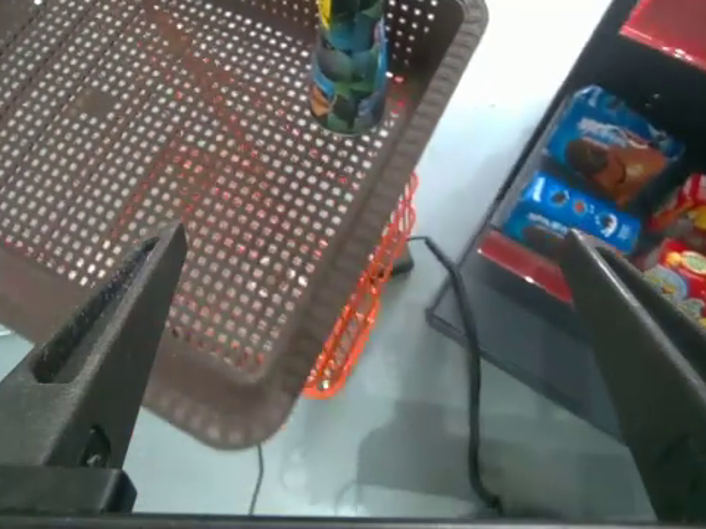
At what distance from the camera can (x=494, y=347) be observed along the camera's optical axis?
106.1 centimetres

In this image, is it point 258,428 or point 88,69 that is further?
point 88,69

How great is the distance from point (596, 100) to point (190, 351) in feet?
1.951

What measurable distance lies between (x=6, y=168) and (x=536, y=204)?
544 millimetres

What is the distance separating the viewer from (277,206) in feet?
1.228

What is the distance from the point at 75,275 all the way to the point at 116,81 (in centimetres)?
17.8

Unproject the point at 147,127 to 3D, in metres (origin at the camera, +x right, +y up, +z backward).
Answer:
(-0.173, 0.116, -0.398)

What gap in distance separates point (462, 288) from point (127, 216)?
84.5 centimetres

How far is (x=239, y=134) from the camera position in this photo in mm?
395

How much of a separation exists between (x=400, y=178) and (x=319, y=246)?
9.0 centimetres

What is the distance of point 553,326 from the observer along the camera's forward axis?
1.070 metres

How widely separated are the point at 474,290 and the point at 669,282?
1.751 feet

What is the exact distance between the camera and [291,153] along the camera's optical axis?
388 mm

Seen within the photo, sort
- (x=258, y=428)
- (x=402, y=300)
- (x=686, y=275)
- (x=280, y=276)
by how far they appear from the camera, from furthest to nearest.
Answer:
(x=402, y=300), (x=686, y=275), (x=280, y=276), (x=258, y=428)

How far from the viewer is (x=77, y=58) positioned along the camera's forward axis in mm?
421

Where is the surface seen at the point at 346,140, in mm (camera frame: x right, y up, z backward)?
(-6, 101, -392)

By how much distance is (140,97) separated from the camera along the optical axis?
40.7 cm

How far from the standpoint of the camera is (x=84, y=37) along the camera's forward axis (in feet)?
1.401

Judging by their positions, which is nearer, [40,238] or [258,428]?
[258,428]

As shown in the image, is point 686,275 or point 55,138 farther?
point 686,275

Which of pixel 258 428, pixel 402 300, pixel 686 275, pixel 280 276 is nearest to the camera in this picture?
pixel 258 428

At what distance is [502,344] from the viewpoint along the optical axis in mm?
1063

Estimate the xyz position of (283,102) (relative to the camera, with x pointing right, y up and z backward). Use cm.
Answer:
(-5.9, 13.7, -40.3)
